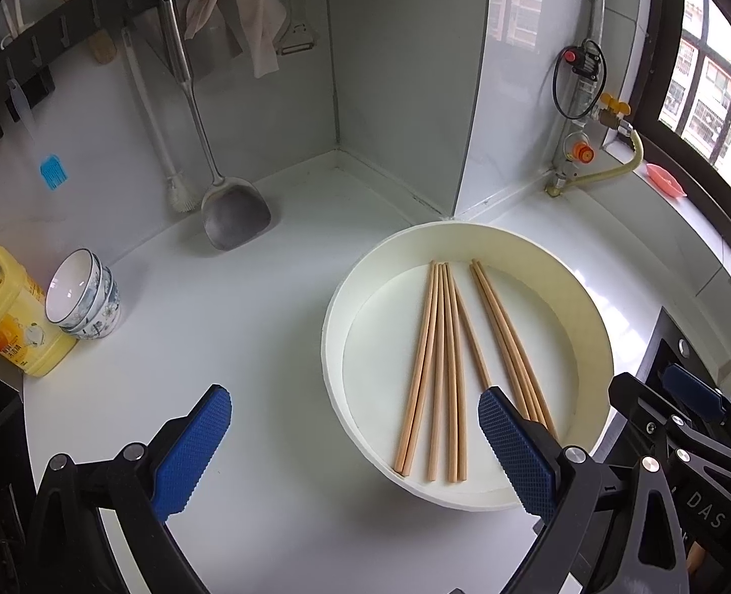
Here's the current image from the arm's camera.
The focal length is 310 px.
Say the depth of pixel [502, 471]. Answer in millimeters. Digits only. 231
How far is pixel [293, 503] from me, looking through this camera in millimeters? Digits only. 241
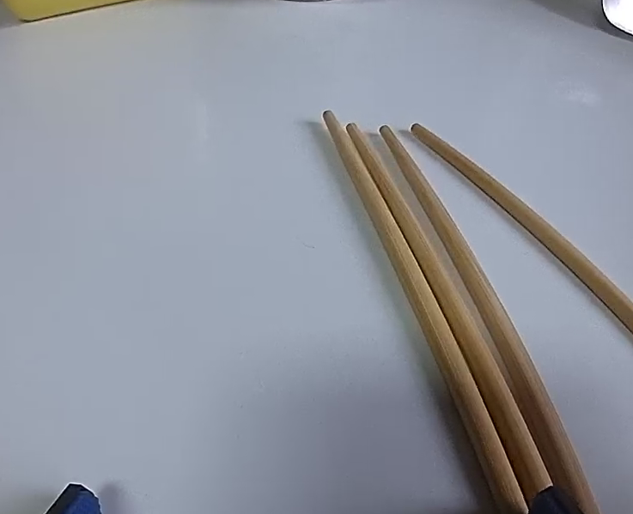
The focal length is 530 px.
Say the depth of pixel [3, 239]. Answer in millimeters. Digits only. 161
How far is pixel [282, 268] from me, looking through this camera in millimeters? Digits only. 158
